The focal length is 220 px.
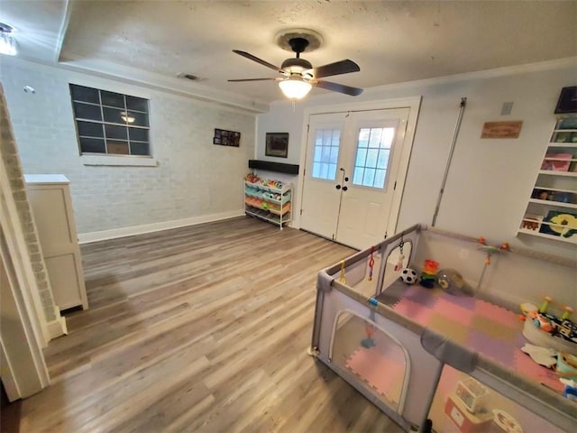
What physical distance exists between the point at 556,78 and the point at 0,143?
437 cm

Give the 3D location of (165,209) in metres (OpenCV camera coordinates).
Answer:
(-2.25, -0.12, 4.11)

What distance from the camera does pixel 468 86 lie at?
2498 mm

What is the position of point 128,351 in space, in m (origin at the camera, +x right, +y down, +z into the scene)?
(-1.21, 1.02, 1.69)

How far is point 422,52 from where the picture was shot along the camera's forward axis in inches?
81.2

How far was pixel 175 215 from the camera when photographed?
4.26 metres

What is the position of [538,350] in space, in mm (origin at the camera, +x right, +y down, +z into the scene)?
(2111, 1130, 1891)

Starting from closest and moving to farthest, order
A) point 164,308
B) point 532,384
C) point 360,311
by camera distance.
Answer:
point 532,384 < point 360,311 < point 164,308

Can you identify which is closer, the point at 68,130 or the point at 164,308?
the point at 164,308

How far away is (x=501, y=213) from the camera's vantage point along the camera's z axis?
2467 mm

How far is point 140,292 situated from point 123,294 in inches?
5.6

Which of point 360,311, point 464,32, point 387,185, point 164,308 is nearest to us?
point 360,311

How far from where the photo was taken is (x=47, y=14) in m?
1.65

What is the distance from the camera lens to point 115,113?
3.40 metres

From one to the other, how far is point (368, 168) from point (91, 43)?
3.62 metres

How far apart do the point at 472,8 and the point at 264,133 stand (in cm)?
391

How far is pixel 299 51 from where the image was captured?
2.00 meters

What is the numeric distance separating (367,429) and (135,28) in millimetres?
3460

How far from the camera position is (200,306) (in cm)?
222

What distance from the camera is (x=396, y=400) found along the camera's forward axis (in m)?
1.42

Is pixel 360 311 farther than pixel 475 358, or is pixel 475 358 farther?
pixel 360 311

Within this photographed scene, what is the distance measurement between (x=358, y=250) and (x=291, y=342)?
88.0 inches

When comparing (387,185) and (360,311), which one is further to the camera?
(387,185)
